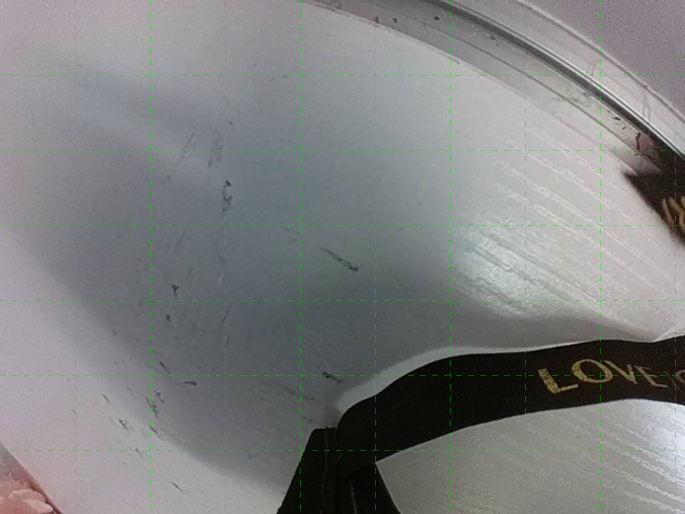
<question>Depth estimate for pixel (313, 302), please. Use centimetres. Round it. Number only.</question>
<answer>9</answer>
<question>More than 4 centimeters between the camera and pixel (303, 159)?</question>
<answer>Yep.</answer>
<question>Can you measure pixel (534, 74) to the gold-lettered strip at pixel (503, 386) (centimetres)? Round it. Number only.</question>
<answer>7</answer>
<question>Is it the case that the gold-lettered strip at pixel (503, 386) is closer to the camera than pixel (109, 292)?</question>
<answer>Yep.</answer>
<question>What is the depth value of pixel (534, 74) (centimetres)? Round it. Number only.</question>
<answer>7</answer>
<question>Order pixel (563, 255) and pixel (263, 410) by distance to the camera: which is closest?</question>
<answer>pixel (563, 255)</answer>
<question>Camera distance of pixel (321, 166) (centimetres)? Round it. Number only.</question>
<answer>8</answer>
